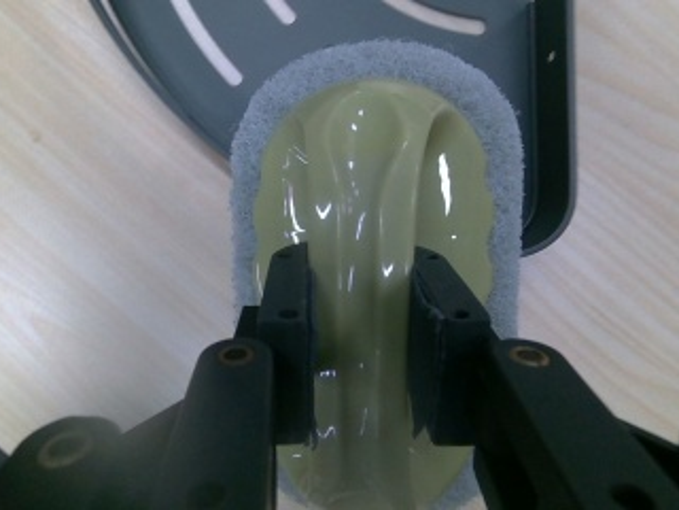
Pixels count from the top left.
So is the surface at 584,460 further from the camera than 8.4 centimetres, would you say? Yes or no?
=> no
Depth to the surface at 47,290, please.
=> about 24.1 centimetres
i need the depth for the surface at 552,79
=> about 21.3 centimetres
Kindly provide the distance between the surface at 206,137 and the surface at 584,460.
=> about 21.6 centimetres
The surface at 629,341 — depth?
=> about 24.8 centimetres
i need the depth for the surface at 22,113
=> about 23.3 centimetres
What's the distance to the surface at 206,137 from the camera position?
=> about 22.8 centimetres
